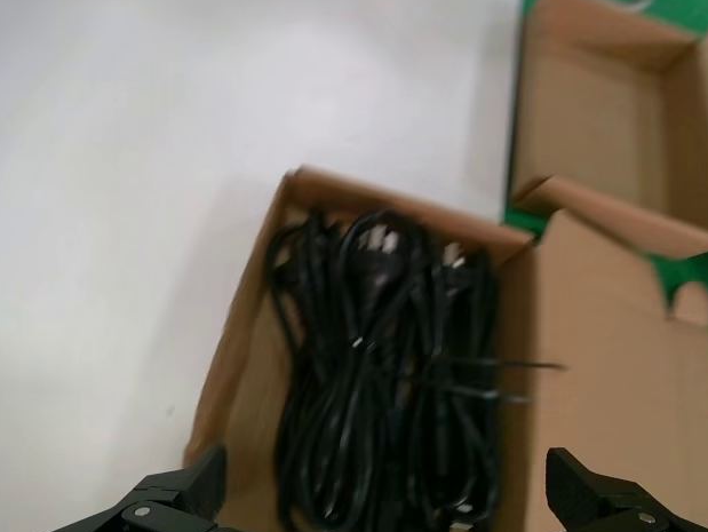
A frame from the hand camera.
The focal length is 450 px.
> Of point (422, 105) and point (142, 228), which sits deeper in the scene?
Point (422, 105)
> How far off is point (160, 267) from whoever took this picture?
0.318 m
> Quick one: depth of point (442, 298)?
0.316 m
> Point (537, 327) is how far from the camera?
0.305 m
